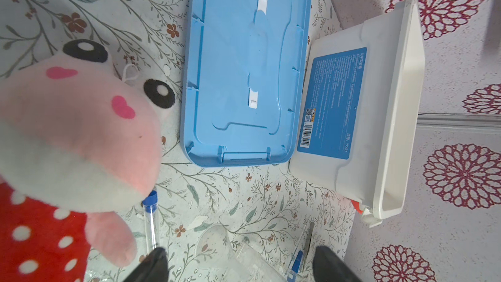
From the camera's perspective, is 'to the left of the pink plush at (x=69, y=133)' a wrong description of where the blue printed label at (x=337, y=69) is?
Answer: yes
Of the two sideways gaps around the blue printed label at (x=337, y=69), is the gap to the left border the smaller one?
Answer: no
